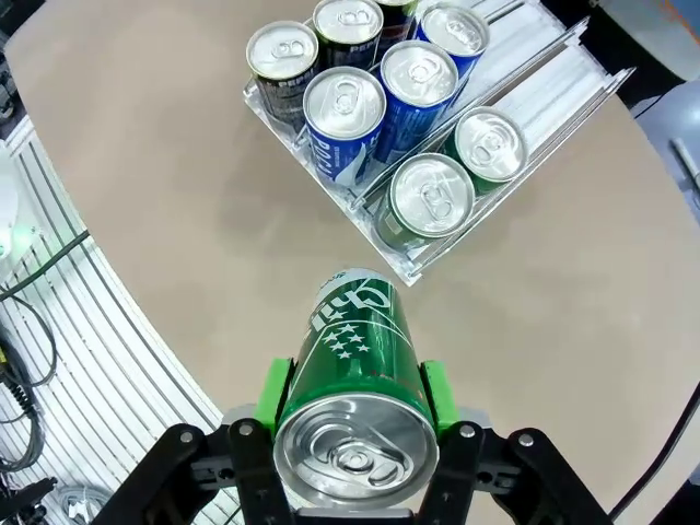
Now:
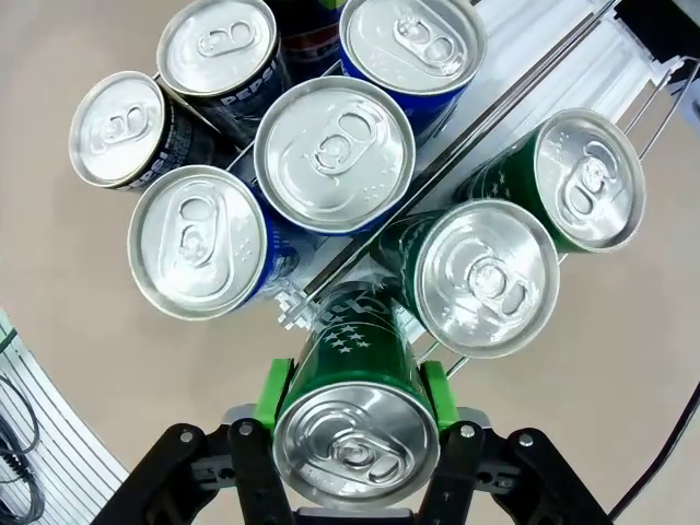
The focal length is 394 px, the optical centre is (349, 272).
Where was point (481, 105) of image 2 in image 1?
[482, 93]
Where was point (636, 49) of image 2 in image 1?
[593, 66]
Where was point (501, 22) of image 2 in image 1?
[501, 41]
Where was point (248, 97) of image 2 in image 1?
[364, 51]
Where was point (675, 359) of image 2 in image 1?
[631, 290]
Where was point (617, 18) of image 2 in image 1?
[581, 44]
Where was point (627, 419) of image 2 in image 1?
[596, 333]
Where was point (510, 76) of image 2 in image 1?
[501, 76]
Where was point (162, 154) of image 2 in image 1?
[311, 68]
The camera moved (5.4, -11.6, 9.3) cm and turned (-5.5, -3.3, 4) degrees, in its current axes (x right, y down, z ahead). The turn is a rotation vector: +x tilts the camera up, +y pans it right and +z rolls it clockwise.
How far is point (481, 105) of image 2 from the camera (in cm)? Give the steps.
Same point in image 1: (482, 93)
Lens distortion: too large to triangulate
Estimated depth ≈ 24.9 cm
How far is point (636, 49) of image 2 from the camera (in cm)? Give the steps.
Same point in image 1: (593, 66)
Lens distortion: too large to triangulate
Estimated depth ≈ 23.8 cm
